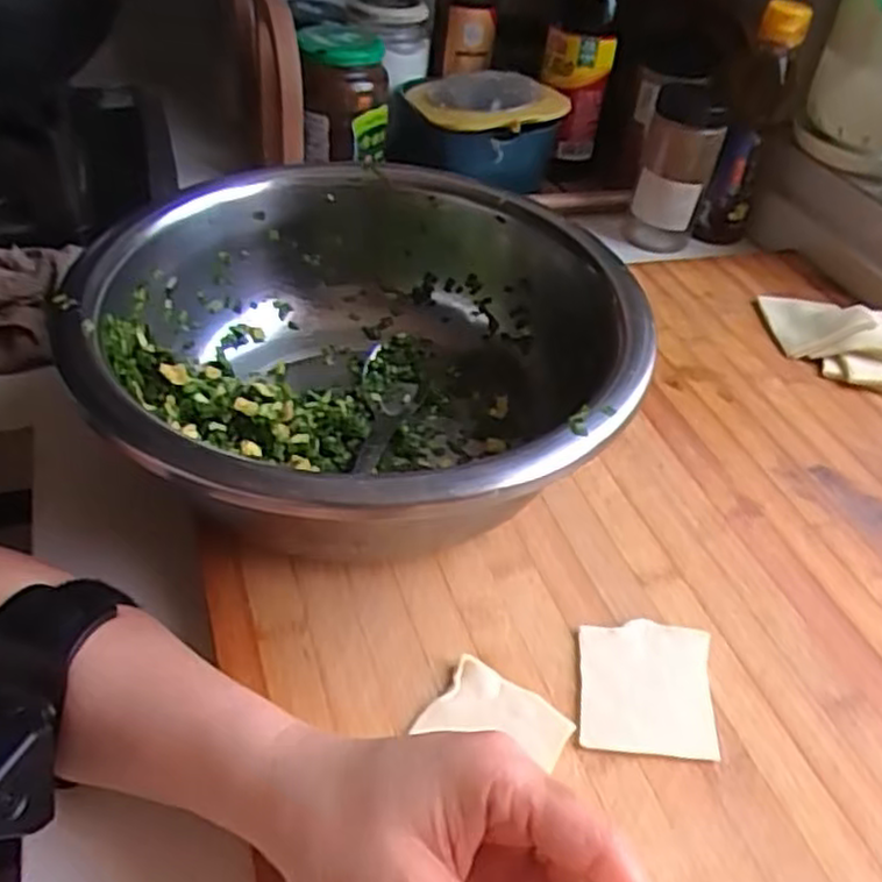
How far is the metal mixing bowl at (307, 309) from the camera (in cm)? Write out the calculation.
Endpoints: (52, 354), (656, 354)
Actual span ≈ 30.3 cm
Apparent span = 656 − 52 = 604 px
Focal length ≈ 800 px
Distance = focal length × actual span ÷ apparent span = 800 × 30.3 ÷ 604 = 40.1 cm
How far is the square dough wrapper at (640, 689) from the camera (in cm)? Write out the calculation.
Endpoints: (579, 695), (711, 696)
Actual span ≈ 5.6 cm
Apparent span = √((711 − 579)² + (696 − 695)²) = 132 px
Distance = focal length × actual span ÷ apparent span = 800 × 5.6 ÷ 132 = 33.9 cm
